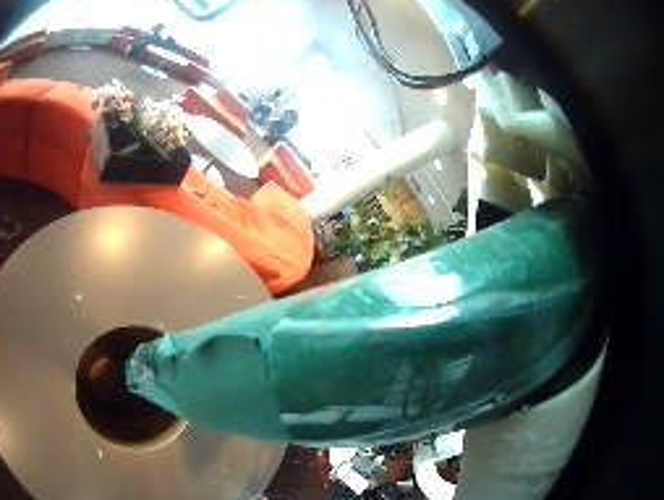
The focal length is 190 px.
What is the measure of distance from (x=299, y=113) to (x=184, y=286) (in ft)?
18.00

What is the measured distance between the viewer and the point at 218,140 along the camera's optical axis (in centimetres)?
166.1

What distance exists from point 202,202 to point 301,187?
9.584 ft

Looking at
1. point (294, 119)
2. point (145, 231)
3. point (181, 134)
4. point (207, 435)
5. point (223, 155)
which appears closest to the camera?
point (207, 435)

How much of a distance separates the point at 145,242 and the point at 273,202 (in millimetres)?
1936

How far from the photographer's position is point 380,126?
456.8cm

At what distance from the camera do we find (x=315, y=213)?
3430 millimetres

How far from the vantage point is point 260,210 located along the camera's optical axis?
1793mm

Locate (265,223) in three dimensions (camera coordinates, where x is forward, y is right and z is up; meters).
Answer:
(1.751, -0.597, 0.257)

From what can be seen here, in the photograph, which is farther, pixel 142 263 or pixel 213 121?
pixel 213 121

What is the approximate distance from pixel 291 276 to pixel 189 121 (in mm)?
1779

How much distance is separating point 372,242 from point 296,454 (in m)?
2.33

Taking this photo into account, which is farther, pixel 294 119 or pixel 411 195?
pixel 411 195

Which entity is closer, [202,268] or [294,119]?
[202,268]

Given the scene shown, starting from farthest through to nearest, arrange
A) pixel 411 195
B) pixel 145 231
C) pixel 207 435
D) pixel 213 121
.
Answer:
pixel 411 195, pixel 213 121, pixel 145 231, pixel 207 435

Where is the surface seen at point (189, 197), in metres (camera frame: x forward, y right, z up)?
(0.724, -0.611, 0.268)

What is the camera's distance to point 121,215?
0.996ft

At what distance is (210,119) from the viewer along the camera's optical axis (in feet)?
5.80

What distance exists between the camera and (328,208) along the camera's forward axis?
11.250 ft

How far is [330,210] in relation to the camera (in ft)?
11.43

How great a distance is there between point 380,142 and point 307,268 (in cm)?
424.5

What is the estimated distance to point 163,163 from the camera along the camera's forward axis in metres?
0.54

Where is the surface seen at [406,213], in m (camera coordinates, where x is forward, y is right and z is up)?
(5.734, 2.128, 1.057)
